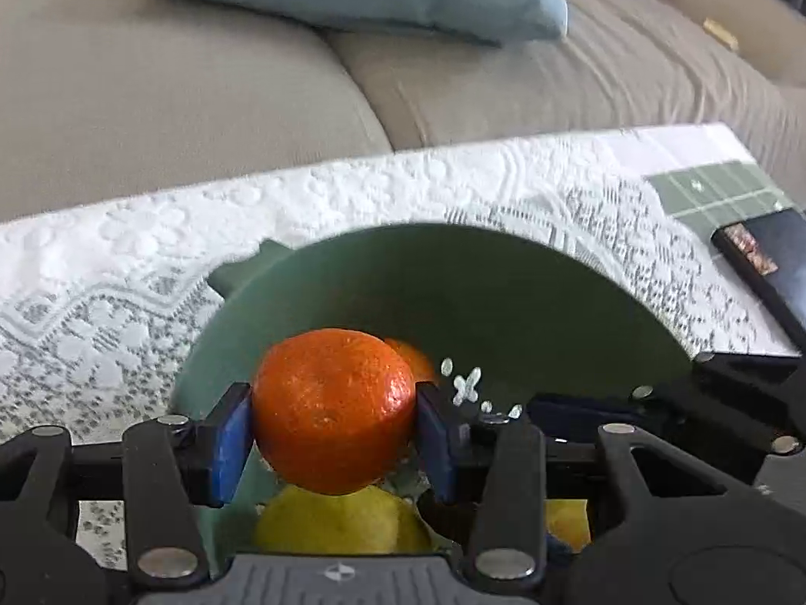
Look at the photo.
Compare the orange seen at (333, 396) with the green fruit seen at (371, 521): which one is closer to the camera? The orange.
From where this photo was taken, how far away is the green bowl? Approx. 25.1 cm.
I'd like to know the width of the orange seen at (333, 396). Approx. 3.9 cm.
